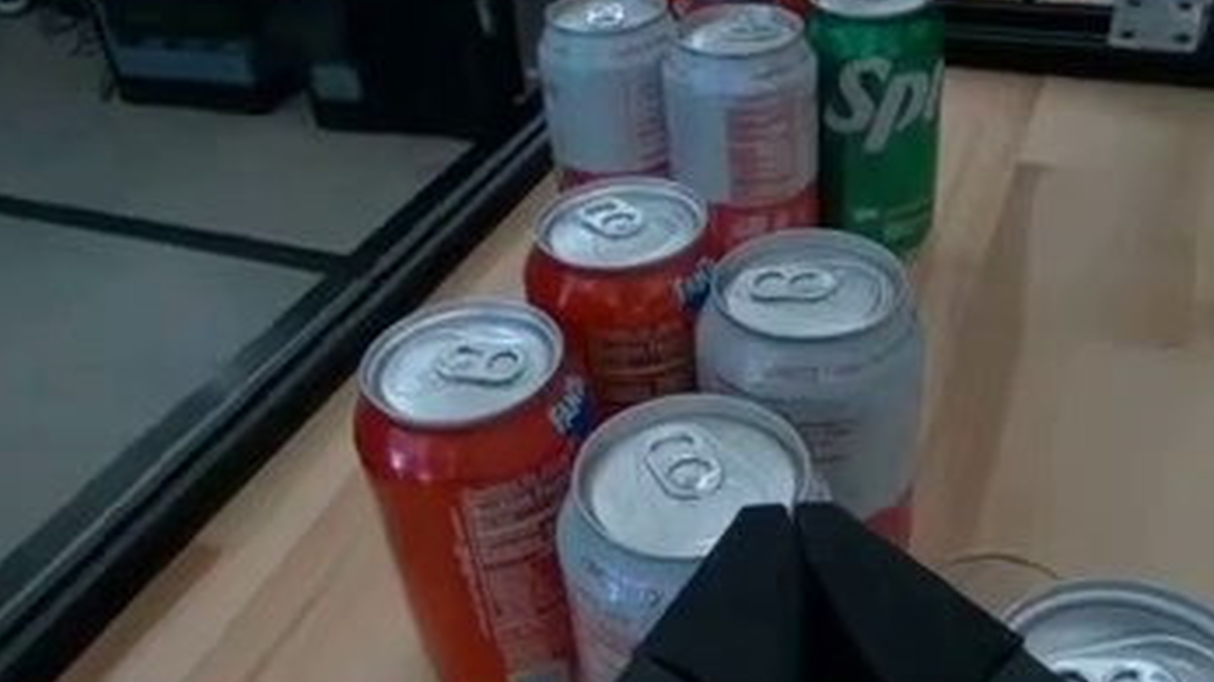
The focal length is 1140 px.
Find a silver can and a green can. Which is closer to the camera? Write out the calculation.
Silver can: pixel (690, 459), depth ≈ 26.5 cm
Green can: pixel (879, 26), depth ≈ 47.5 cm
Depths: 26.5 < 47.5
Closer: silver can
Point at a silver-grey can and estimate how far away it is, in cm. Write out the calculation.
Position in the image: (809, 330)
Edges: (704, 389), (918, 389)
Size in pixels = 918 − 704 = 214 px
Actual size ≈ 6.0 cm
Distance from the camera = focal length × actual size ÷ size in pixels = 1140 × 6.0 ÷ 214 = 32.0 cm
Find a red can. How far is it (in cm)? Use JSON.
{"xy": [474, 417], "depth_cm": 28.4}
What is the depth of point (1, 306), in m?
2.231
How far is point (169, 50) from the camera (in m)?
2.974
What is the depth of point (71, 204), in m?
2.556
